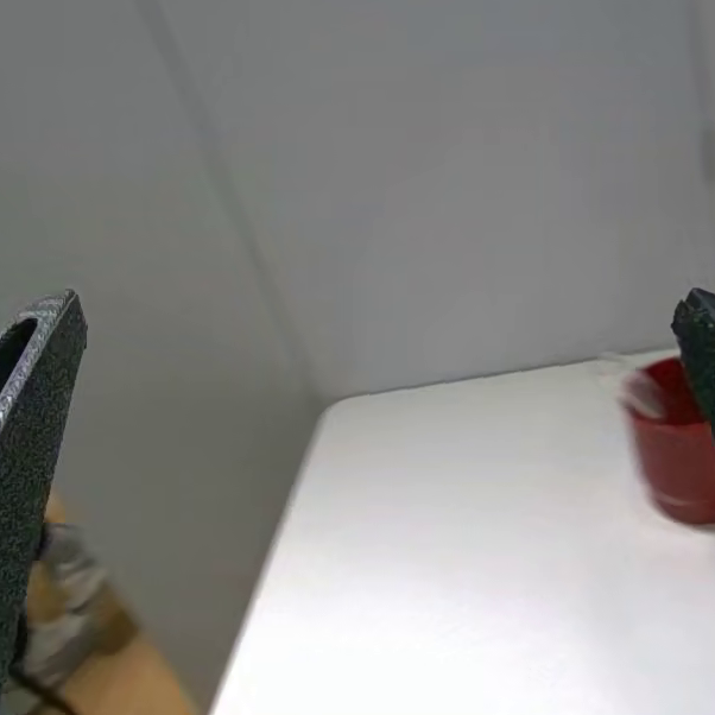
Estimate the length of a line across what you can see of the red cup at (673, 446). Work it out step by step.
Actual size ≈ 10.9 cm
Endpoints: (640, 370), (707, 522)
Size in the image = √((707 - 640)² + (522 - 370)²) = 166 px
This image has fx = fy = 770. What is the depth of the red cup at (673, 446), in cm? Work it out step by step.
Depth = focal length · actual size / size in the image = 770 · 10.9 / 166 = 50.6 cm
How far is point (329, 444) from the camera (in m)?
0.76
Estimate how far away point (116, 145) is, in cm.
72.6
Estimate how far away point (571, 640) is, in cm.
47.6
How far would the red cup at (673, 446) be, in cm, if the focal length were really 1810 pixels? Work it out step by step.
Depth = focal length · actual size / size in the image = 1810 · 10.9 / 166 = 118.8 cm
